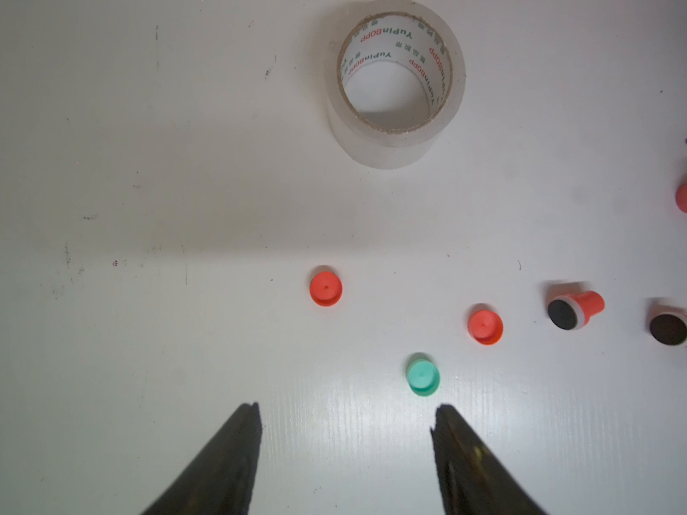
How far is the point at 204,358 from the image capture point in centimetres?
23.5

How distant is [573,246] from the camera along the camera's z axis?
0.240 metres

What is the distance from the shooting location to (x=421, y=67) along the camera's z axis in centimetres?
22.8

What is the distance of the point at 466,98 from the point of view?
0.242 meters

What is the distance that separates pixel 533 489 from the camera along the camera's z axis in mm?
234

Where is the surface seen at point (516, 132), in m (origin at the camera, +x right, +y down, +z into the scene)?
(0.147, -0.099, 0.242)

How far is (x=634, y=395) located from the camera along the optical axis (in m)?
0.237

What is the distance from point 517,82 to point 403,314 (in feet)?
0.687

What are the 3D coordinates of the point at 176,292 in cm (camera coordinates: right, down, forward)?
(-13.5, 2.7, 23.6)

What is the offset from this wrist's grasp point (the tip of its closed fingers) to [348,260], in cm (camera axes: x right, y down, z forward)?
(0.2, -4.8, 14.2)

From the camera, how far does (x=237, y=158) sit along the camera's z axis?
0.785ft

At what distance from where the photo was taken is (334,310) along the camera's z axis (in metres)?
0.236

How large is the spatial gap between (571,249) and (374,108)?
200 mm

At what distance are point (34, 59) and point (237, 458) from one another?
0.345 metres

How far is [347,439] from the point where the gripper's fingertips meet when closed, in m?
0.164

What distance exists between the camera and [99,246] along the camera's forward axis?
23.7cm

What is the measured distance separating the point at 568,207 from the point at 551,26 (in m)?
0.148

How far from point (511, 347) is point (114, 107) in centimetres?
37.7

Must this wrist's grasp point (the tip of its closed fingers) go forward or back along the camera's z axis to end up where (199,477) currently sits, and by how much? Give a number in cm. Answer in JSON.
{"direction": "back", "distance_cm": 3.1}

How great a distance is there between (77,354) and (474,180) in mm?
350

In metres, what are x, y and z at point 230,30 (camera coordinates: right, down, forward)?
(-0.094, -0.179, 0.242)

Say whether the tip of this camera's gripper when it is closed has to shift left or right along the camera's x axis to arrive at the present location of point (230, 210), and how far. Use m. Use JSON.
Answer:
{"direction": "left", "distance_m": 0.094}
